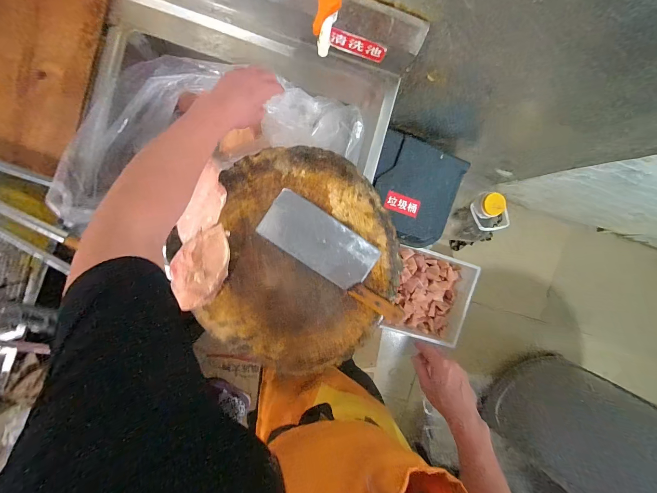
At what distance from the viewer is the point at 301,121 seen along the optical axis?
657 millimetres

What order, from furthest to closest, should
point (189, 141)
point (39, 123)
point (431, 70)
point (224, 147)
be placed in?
point (224, 147), point (431, 70), point (39, 123), point (189, 141)

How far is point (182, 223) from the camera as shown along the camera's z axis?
1.695 ft

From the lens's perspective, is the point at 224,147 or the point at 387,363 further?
the point at 387,363

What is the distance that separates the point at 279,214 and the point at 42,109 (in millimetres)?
496

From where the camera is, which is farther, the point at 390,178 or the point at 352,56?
the point at 390,178

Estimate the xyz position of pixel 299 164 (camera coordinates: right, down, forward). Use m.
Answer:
(-0.056, -0.157, 0.556)

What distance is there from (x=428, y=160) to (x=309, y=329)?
74.8 centimetres

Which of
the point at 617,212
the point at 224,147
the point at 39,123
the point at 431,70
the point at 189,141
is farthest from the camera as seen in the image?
the point at 617,212

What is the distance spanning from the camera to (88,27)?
560 mm

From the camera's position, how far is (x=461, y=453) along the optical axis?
0.448 meters

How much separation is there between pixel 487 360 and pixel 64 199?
1554 millimetres

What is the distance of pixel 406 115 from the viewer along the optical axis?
3.116 ft

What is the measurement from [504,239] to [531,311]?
0.409m

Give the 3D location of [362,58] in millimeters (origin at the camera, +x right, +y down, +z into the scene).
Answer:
(73, -401, 619)

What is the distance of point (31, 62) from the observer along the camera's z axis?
0.544 m

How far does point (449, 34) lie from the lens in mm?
572

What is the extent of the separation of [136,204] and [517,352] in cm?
148.6

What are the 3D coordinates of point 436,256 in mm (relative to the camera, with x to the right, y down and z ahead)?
(508, 49, 1376)

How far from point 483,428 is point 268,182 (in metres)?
0.543

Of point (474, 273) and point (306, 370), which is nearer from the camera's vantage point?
point (306, 370)

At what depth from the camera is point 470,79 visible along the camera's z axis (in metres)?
0.685

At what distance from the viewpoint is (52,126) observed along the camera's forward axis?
0.554m
